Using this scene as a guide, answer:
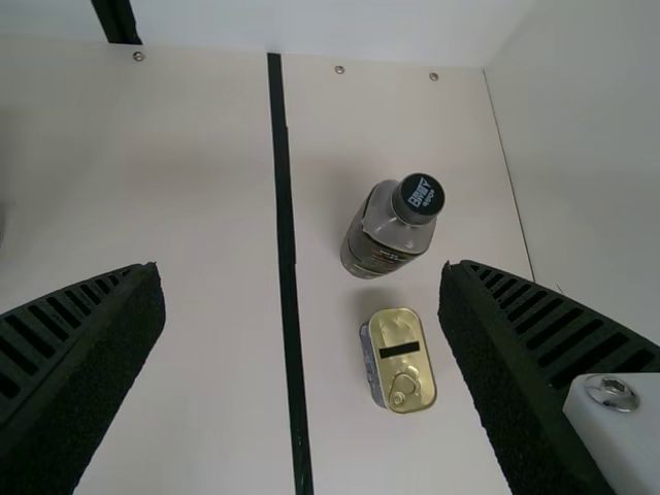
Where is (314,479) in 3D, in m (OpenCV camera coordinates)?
(-0.016, 0.226, 0.392)

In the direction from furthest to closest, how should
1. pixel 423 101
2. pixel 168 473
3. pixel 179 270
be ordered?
pixel 423 101 → pixel 179 270 → pixel 168 473

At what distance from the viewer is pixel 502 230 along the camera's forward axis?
1.719 feet

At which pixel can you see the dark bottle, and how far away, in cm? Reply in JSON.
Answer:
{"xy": [382, 242], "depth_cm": 35.6}

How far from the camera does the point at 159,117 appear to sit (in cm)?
47.7

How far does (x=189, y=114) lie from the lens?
0.485 m

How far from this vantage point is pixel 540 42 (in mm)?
491

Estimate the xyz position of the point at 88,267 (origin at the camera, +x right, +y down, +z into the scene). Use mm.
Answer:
(-247, 21, 410)

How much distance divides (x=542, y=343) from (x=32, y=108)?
556 millimetres

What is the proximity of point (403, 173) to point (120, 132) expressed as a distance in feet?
1.123

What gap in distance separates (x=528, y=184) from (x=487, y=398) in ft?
1.654

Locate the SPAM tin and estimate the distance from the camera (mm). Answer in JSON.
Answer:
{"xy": [402, 361], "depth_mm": 400}

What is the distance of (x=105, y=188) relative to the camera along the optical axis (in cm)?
43.9

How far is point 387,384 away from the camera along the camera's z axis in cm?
39.0

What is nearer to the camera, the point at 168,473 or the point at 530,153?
the point at 168,473

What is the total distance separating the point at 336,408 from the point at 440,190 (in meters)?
0.244

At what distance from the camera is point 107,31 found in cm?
47.9

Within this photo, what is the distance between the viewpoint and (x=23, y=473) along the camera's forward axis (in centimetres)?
6.2

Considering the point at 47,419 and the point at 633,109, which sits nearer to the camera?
the point at 47,419
